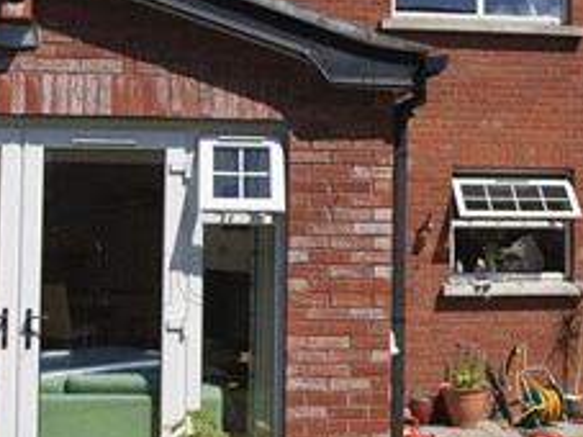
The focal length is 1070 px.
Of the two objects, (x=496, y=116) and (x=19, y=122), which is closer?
(x=19, y=122)

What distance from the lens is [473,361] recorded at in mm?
12095

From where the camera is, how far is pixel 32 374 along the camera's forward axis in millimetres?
6813

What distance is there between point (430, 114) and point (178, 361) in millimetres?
6005

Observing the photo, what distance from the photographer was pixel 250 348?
701cm

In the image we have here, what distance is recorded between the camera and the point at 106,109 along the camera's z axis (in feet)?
22.1

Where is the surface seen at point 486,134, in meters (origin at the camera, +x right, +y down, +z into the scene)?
(2.25, -0.96, 12.18)

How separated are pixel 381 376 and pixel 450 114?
5819 mm

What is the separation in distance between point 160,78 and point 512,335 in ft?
22.4

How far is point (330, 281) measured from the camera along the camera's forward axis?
6827mm

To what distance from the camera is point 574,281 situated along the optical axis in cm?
1238

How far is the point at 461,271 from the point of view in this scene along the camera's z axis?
12331 millimetres

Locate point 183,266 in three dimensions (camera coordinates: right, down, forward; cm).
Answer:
(-69, 30, 688)

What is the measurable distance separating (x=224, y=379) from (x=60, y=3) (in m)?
2.62

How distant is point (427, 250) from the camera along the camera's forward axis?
12.1 meters

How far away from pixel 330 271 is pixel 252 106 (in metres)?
1.16

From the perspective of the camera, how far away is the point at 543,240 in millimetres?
12500

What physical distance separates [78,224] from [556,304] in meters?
7.10

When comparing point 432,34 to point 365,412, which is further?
point 432,34

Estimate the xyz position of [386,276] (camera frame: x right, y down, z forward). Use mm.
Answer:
(611, 366, 6856)
